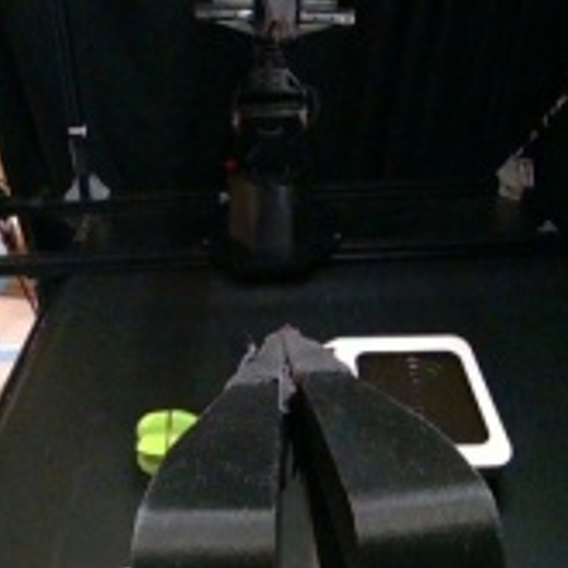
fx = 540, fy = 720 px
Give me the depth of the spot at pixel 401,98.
889 millimetres or so.
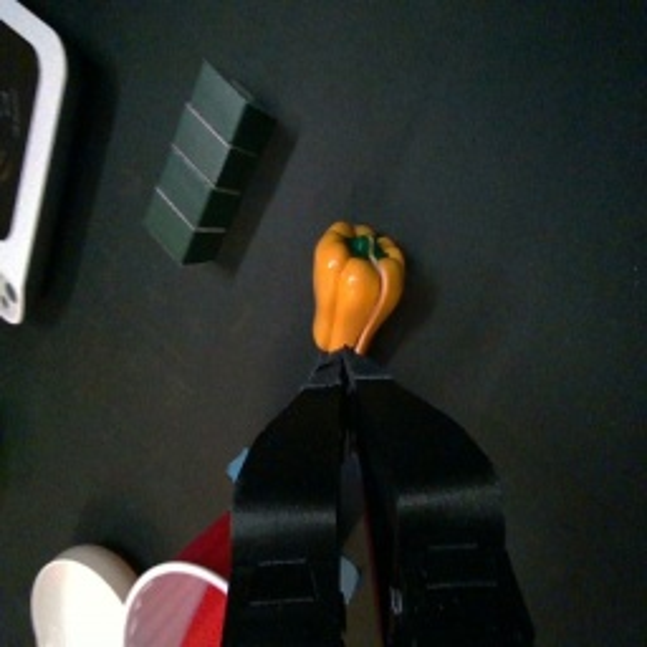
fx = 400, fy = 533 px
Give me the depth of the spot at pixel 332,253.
207 millimetres or so.
